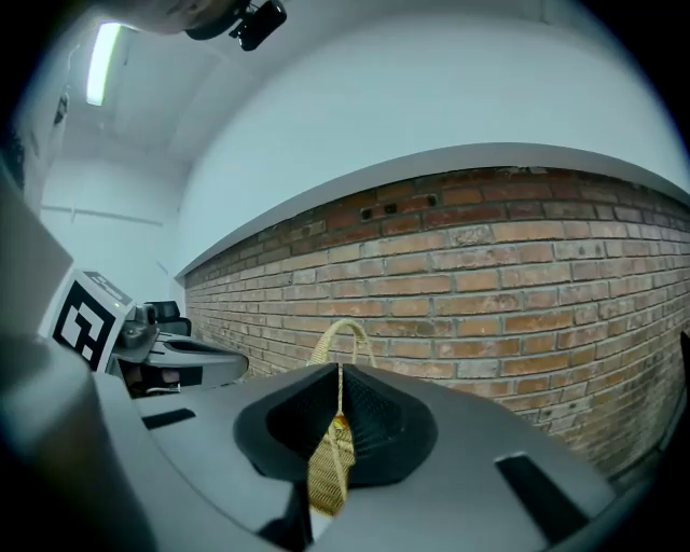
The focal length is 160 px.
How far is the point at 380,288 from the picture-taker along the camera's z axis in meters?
0.47

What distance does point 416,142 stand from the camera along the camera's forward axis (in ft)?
0.92

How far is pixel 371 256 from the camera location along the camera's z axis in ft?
1.58

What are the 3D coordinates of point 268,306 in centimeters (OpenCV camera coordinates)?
(-32.8, 10.2, 69.5)

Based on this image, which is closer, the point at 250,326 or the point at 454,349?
the point at 454,349

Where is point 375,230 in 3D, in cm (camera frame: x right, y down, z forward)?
(10.1, -16.3, 47.5)

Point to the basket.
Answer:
(329, 468)

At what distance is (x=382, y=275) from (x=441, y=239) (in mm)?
191

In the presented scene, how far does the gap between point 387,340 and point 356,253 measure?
0.28 meters

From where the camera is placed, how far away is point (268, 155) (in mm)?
522

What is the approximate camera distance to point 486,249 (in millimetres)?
333

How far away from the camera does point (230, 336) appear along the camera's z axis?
0.89m

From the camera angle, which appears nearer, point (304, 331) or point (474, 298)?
point (474, 298)

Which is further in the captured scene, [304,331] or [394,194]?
[304,331]

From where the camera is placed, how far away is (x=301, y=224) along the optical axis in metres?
0.61

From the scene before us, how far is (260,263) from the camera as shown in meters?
0.73

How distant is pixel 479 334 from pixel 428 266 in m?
0.22

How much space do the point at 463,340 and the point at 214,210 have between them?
1272 millimetres
